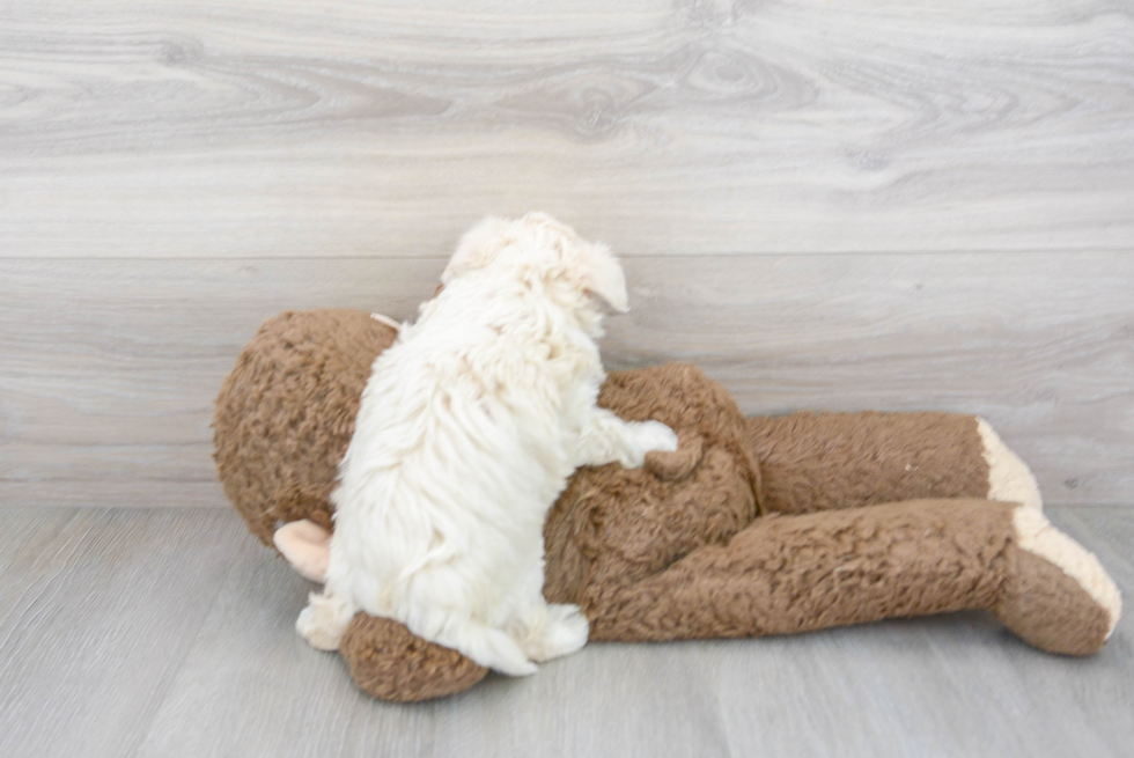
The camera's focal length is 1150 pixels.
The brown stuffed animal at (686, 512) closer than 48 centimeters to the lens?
no

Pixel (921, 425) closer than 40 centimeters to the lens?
no

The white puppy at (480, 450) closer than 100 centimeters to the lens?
yes

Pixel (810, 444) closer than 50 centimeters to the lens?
no

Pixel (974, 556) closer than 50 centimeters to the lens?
no

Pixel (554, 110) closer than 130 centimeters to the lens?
yes

